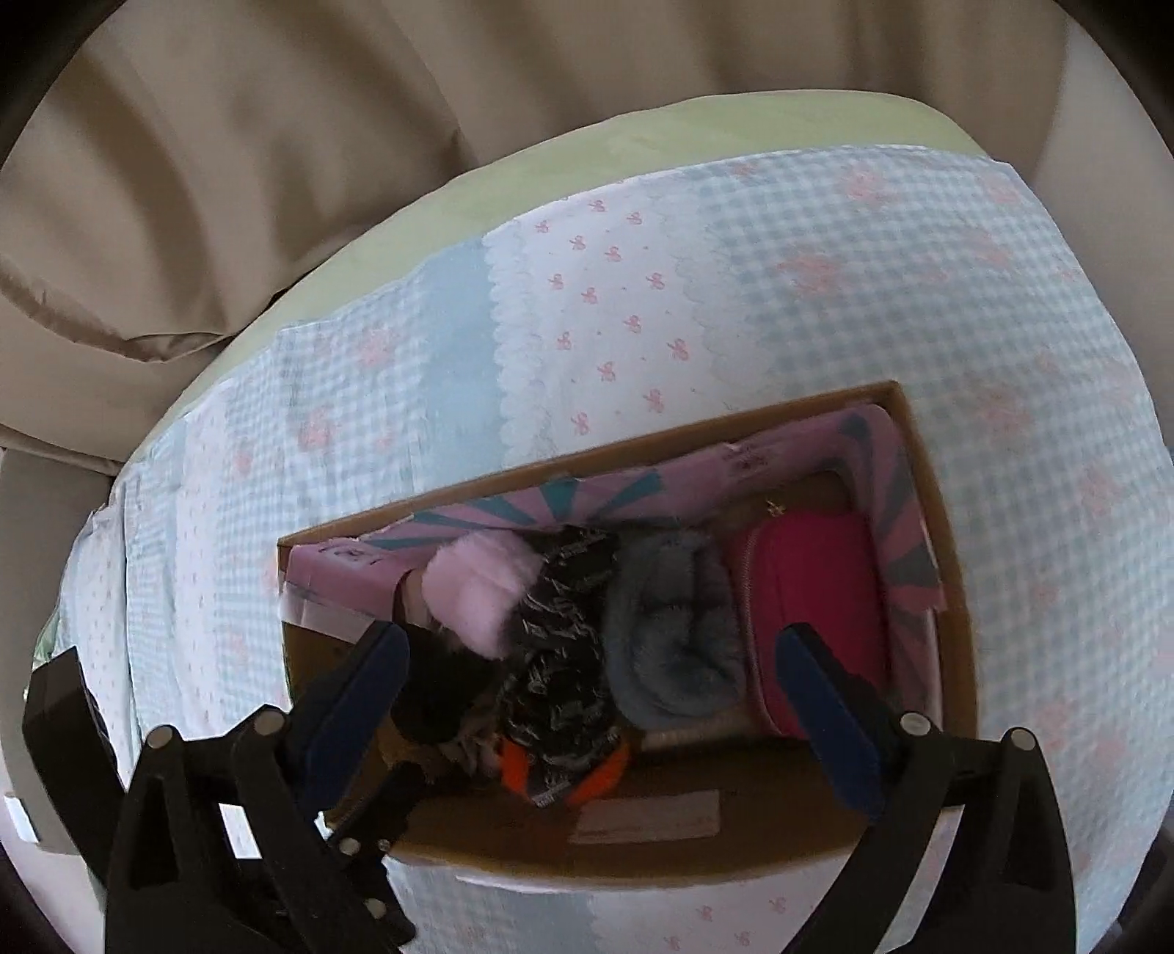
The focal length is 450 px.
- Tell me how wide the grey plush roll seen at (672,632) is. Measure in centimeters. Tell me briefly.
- In reality, the grey plush roll seen at (672,632) is 5.6 centimetres wide.
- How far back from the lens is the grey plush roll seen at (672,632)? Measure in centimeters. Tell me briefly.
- Looking through the camera, the grey plush roll seen at (672,632) is about 17.4 centimetres away.
